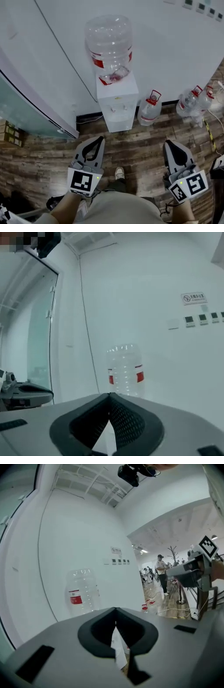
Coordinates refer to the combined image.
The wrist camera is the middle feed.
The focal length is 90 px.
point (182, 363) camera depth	60.7 centimeters
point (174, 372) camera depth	61.7 centimeters
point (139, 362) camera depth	55.1 centimeters
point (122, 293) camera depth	83.3 centimeters
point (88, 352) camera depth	87.2 centimeters
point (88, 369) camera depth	85.5 centimeters
